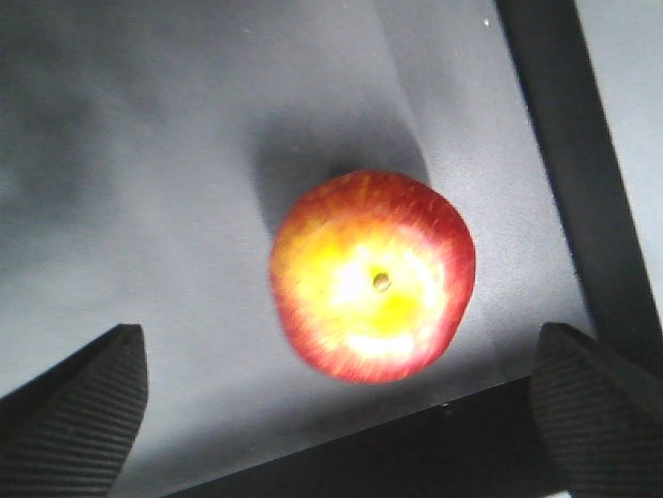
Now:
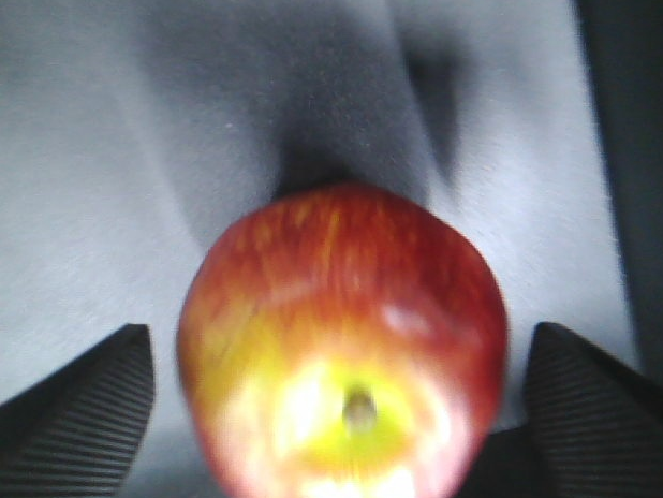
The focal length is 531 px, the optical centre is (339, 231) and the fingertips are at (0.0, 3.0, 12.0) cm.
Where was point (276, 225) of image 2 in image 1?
[332, 186]
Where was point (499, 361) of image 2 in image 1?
[468, 259]
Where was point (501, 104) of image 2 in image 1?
[473, 133]
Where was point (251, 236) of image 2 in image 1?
[317, 193]
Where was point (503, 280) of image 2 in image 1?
[484, 257]
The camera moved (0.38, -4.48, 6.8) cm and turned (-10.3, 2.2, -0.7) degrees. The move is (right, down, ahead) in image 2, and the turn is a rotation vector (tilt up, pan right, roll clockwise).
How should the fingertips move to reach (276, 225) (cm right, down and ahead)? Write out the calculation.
Same point in image 1: (332, 186)
Lens distortion: small
With the camera's turn undone = (332, 186) rotated by (10.3, -2.2, 0.7) degrees = (312, 87)
Shift in y = 87 - 225 = -138 px
Pixels from centre = 87 - 231 = -144 px
Depth = (focal length * move down - pixels from centre * move ahead) / shift = (531 * (-4.48) - (-144) * 6.8) / (-138) = (-2378.88 - (-979.2)) / (-138) = -1399.68 / (-138) = 10.1 cm
Right of the camera = (x - centre x) * depth / focal length = (276 - 339) * 10.1 / 531 = -1.2 cm
Down from the camera = (y - centre y) * depth / focal length = (225 - 231) * 10.1 / 531 = -0.1 cm
Offset = (right, down, depth) - fingertips = (-1.2, -0.1, 10.1) - (0.0, 3.0, 12.0) = (-1.2, -3.1, -1.9) cm
Would the fingertips close on that exact spot? no
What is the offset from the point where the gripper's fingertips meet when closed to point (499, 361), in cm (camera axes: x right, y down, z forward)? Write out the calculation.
Same point in image 1: (468, 259)
Lens distortion: small
With the camera's turn undone = (468, 259) rotated by (10.3, -2.2, 0.7) degrees = (448, 165)
Shift in y = 165 - 361 = -196 px
Pixels from centre = 165 - 231 = -66 px
Depth = (focal length * move down - pixels from centre * move ahead) / shift = (531 * (-4.48) - (-66) * 6.8) / (-196) = (-2378.88 - (-448.8)) / (-196) = -1930.08 / (-196) = 9.8 cm
Right of the camera = (x - centre x) * depth / focal length = (499 - 339) * 9.8 / 531 = 3.0 cm
Down from the camera = (y - centre y) * depth / focal length = (361 - 231) * 9.8 / 531 = 2.4 cm
Offset = (right, down, depth) - fingertips = (3.0, 2.4, 9.8) - (0.0, 3.0, 12.0) = (3.0, -0.6, -2.2) cm
Would the fingertips close on that exact spot? maybe
